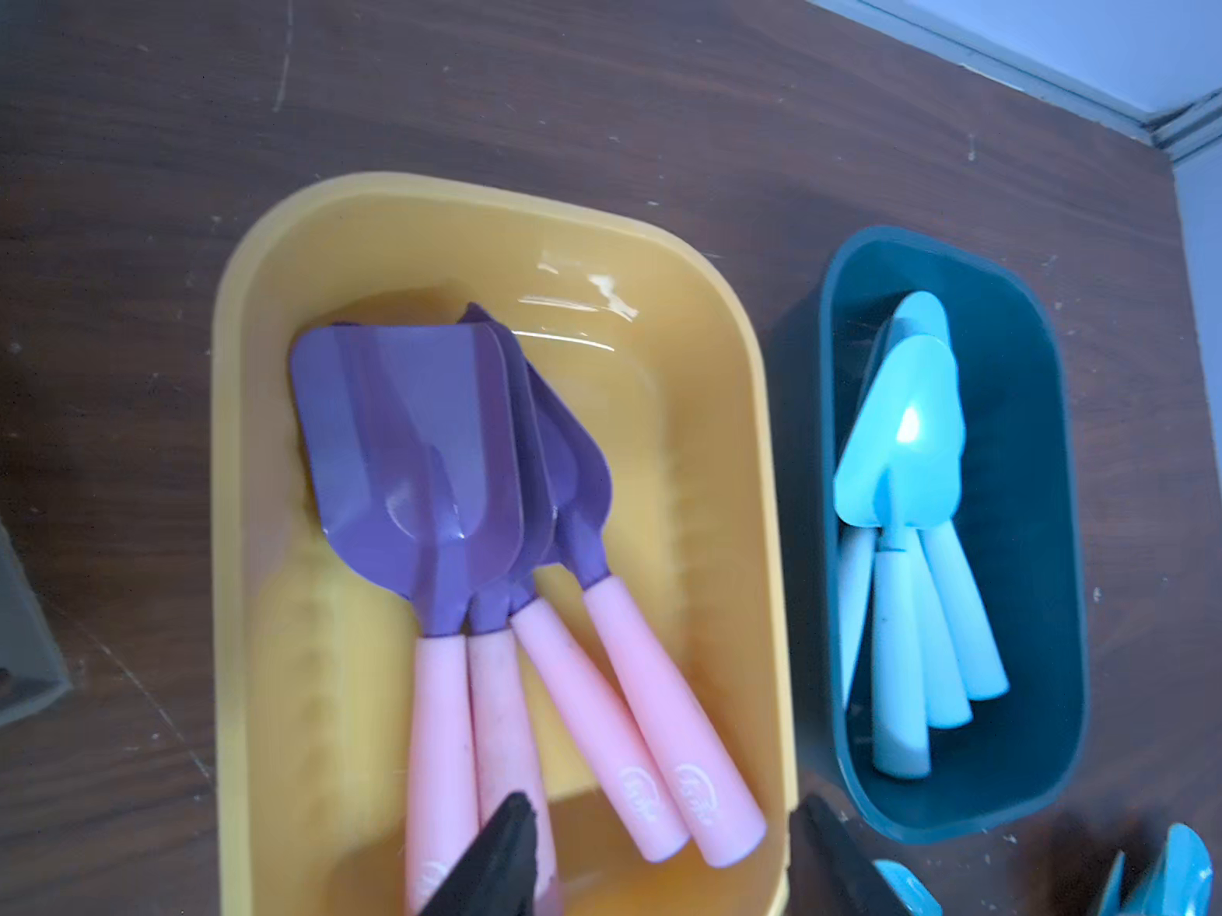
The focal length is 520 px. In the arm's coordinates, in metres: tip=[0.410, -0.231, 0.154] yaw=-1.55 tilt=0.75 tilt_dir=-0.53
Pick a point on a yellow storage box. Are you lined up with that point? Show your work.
Yellow storage box: at (250, 403)
Spot straight below the gripper: (521, 671)
Offset right in the picture ≈ -0.082 m
Offset up in the picture ≈ 0.079 m
Picture right, in the arm's axes = (cos(yaw), sin(yaw)) = (cos(-1.55), sin(-1.55)) = (0.021, -1.000)
Picture up, in the arm's axes = (-sin(yaw), cos(yaw)) = (1.000, 0.021)
Move = offset right × picture right + offset up × picture up = -0.082 × (0.021, -1.000) + 0.079 × (1.000, 0.021) = (0.077, 0.084) m
Target = tip + move = (0.410, -0.231) + (0.077, 0.084) = (0.487, -0.147) m
Length of the move = √(0.077² + 0.084²) = 0.114 m
Lined up (within 0.02 m)? 0.114 ≥ 0.02, so no
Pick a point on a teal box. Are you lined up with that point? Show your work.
Teal box: at (1041, 567)
Spot straight below the gripper: (521, 671)
Offset right in the picture ≈ 0.284 m
Offset up in the picture ≈ 0.037 m
Picture right, in the arm's axes = (cos(yaw), sin(yaw)) = (cos(-1.55), sin(-1.55)) = (0.021, -1.000)
Picture up, in the arm's axes = (-sin(yaw), cos(yaw)) = (1.000, 0.021)
Move = offset right × picture right + offset up × picture up = 0.284 × (0.021, -1.000) + 0.037 × (1.000, 0.021) = (0.043, -0.283) m
Target = tip + move = (0.410, -0.231) + (0.043, -0.283) = (0.453, -0.514) m
Length of the move = √(0.043² + (-0.283)²) = 0.286 m
Lined up (within 0.02 m)? 0.286 ≥ 0.02, so no
